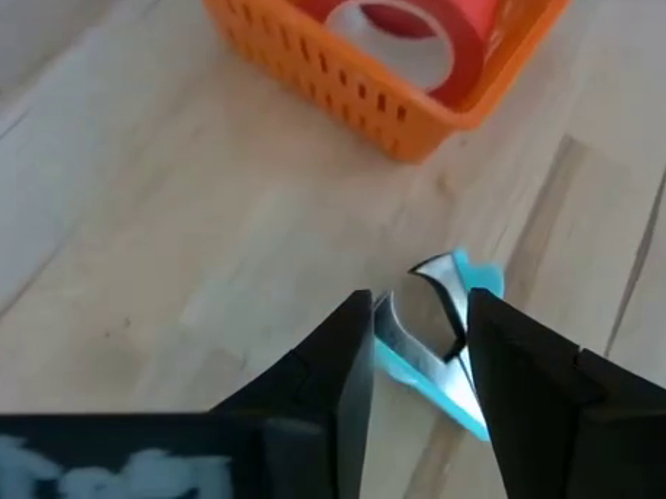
If the goal is to get the red tape roll at (437, 61) farther from the photo's vertical midline, should I tap its right or left side?
left
To centre the pale blue stapler remover at (437, 374) by extending the frame, which side should I extend, right or left?
right
